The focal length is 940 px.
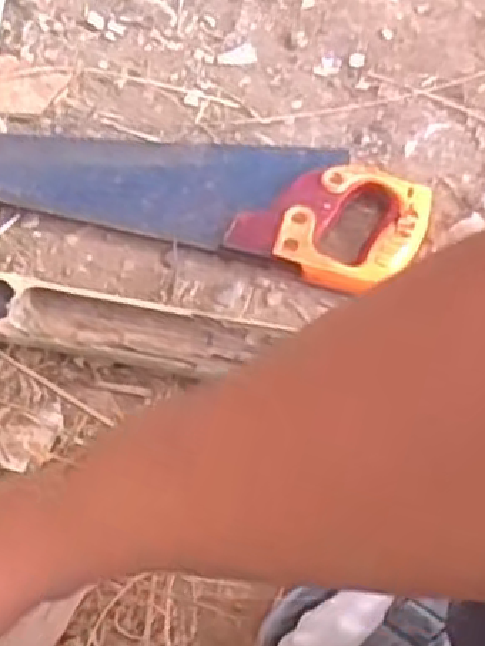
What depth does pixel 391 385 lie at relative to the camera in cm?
26.4

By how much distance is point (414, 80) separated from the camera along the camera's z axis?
954mm

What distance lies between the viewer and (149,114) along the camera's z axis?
0.895 metres

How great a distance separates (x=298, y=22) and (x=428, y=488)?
0.803 metres

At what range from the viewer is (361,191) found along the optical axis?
2.734 ft

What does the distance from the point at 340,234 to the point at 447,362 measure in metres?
0.588

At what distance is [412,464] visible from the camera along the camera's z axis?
26.1cm

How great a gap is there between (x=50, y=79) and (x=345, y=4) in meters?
0.320

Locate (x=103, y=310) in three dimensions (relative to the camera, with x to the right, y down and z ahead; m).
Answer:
(-0.108, -0.010, 0.726)

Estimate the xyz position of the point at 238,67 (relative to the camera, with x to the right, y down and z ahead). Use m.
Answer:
(-0.006, -0.246, 0.945)

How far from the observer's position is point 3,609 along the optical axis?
334mm

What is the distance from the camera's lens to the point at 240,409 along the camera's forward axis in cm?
28.3

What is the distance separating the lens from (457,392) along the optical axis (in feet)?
0.844

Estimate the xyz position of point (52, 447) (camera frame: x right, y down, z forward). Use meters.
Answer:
(-0.140, 0.091, 0.677)

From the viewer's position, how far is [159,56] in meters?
0.938

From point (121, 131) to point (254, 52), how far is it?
168 millimetres
